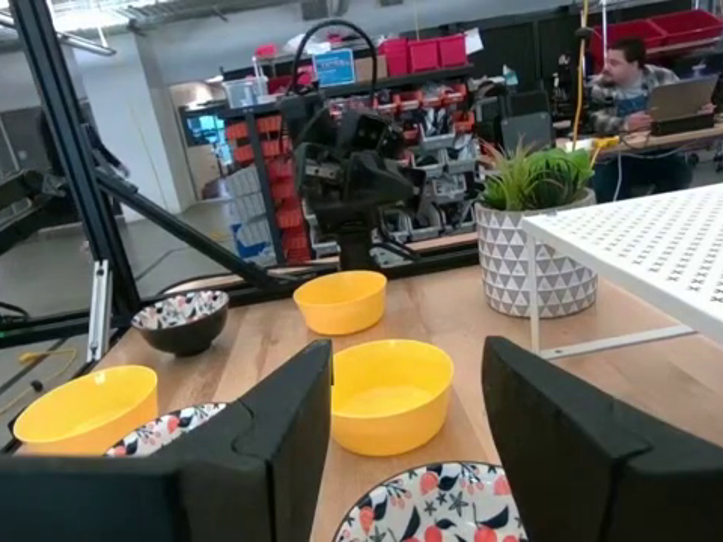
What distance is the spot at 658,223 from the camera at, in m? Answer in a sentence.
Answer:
Measured from the camera, the spot at 658,223 is 0.361 m away.
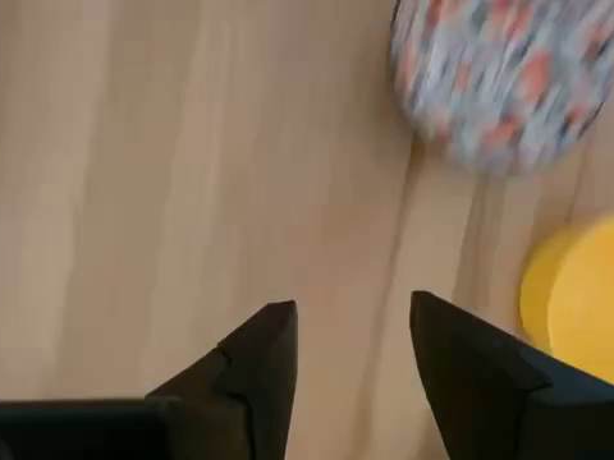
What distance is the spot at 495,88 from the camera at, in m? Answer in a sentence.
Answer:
Measured from the camera, the spot at 495,88 is 0.213 m away.
